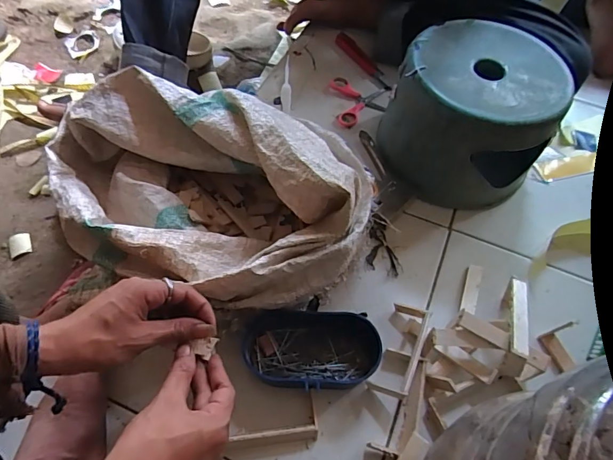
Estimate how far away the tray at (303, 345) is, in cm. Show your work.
Edges: (242, 346), (382, 353)
Physical size across the line of sight ≈ 16.8 cm
Size in pixels = sqrt((382 - 242)^2 + (353 - 346)^2) = 140 px
Focal length ≈ 420 px
Distance from the camera = focal length * physical size / size in pixels = 420 * 16.8 / 140 = 50.4 cm
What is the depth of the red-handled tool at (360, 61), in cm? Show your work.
Edges: (337, 35), (392, 88)
Physical size across the line of sight ≈ 14.9 cm
Size in pixels = sqrt((392 - 337)^2 + (88 - 35)^2) = 76 px
Distance from the camera = focal length * physical size / size in pixels = 420 * 14.9 / 76 = 82.3 cm
